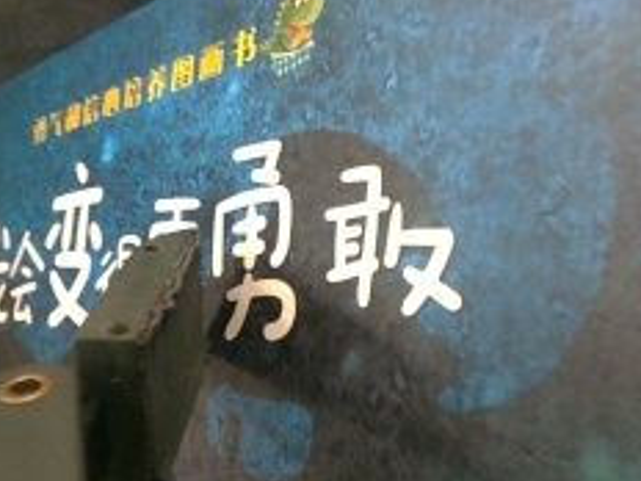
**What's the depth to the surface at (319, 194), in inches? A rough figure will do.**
approximately 4 inches

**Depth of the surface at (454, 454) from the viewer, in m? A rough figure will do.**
approximately 0.08 meters

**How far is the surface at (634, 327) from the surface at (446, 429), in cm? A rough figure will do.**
approximately 3 centimeters

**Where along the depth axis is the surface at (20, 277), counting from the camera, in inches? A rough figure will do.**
approximately 8 inches

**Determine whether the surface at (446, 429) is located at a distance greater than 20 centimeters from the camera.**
no

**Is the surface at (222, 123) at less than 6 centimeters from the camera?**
no

